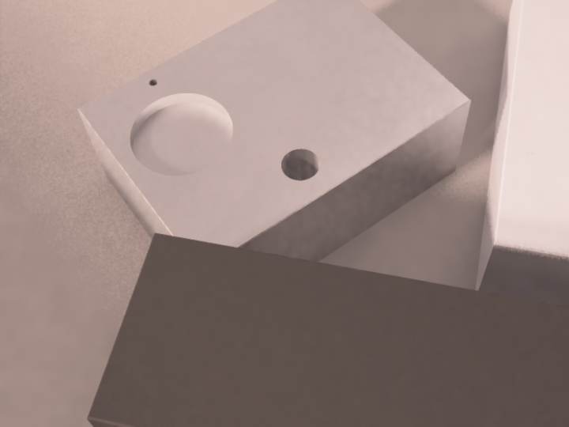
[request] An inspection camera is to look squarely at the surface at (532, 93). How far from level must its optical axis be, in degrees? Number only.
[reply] 90
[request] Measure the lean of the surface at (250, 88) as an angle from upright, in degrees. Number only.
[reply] 90
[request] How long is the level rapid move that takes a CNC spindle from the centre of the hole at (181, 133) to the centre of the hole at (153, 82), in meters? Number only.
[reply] 0.03
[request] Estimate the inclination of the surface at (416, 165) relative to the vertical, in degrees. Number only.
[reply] 0
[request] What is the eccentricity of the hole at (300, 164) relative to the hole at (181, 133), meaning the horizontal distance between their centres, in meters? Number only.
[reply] 0.06
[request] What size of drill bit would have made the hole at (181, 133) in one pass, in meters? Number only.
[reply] 0.05
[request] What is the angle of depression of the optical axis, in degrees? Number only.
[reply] 58
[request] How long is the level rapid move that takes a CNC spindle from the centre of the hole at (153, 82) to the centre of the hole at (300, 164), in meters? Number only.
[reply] 0.09
